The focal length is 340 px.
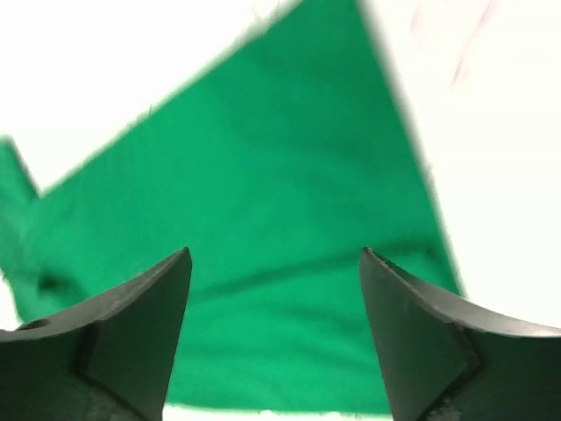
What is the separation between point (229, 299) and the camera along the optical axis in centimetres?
29.7

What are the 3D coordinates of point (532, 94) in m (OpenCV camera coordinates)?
(0.119, -0.055, 0.158)

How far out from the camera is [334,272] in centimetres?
24.0

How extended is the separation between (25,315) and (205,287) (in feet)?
1.172

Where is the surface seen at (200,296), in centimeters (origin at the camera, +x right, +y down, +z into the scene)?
(-7.2, 7.8, 31.3)

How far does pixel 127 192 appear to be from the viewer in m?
0.304

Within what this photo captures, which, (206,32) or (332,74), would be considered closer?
(332,74)

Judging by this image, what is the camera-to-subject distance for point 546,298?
18.9 cm

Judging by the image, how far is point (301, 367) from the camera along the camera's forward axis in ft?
0.959

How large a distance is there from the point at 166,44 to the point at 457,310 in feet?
0.779

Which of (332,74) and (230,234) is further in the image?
(230,234)

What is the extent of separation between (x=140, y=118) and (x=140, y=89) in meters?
0.023

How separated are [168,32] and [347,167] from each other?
0.151 meters

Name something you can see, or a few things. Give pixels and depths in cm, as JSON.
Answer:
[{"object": "green t-shirt", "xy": [264, 175], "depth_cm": 23.7}]

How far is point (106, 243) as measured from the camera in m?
0.345

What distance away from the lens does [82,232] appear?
35.6cm

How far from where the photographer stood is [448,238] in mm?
200

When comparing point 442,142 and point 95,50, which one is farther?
point 95,50
